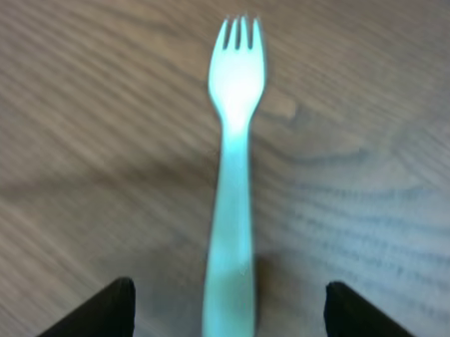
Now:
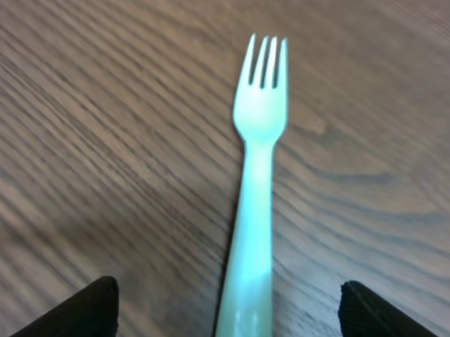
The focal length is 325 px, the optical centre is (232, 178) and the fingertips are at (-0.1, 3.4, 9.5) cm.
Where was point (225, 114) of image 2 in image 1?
[193, 111]
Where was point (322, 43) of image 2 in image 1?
[293, 10]
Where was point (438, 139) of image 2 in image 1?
[425, 101]
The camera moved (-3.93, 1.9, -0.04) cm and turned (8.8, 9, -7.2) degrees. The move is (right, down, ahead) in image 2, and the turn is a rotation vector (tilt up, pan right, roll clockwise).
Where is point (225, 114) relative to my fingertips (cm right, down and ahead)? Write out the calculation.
Same point in image 1: (193, 111)
Lens distortion: small
Corrected for the turn = (193, 111) rotated by (-8.8, -9, 7.2) degrees = (147, 153)
Shift in x = 147 - 225 = -78 px
Pixels from centre = 147 - 232 = -85 px
Depth = (focal length * move right - pixels from centre * move ahead) / shift = (325 * (-3.93) - (-85) * (-0.04)) / (-78) = (-1277.25 - 3.4) / (-78) = -1280.65 / (-78) = 16.4 cm
Right of the camera = (x - centre x) * depth / focal length = (225 - 232) * 16.4 / 325 = -0.4 cm
Down from the camera = (y - centre y) * depth / focal length = (114 - 178) * 16.4 / 325 = -3.2 cm
Offset = (right, down, depth) - fingertips = (-0.4, -3.2, 16.4) - (-0.1, 3.4, 9.5) = (-0.3, -6.6, 6.9) cm
Would the fingertips close on that exact spot? no
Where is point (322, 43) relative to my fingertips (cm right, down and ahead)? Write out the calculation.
Same point in image 1: (293, 10)
Lens distortion: small
Corrected for the turn = (293, 10) rotated by (-8.8, -9, 7.2) degrees = (255, 77)
Shift in x = 255 - 322 = -67 px
Pixels from centre = 255 - 232 = 23 px
Depth = (focal length * move right - pixels from centre * move ahead) / shift = (325 * (-3.93) - 23 * (-0.04)) / (-67) = (-1277.25 - (-0.92)) / (-67) = -1276.33 / (-67) = 19.0 cm
Right of the camera = (x - centre x) * depth / focal length = (322 - 232) * 19.0 / 325 = 5.3 cm
Down from the camera = (y - centre y) * depth / focal length = (43 - 178) * 19.0 / 325 = -7.9 cm
Offset = (right, down, depth) - fingertips = (5.3, -7.9, 19.0) - (-0.1, 3.4, 9.5) = (5.4, -11.3, 9.5) cm
Would the fingertips close on that exact spot? no
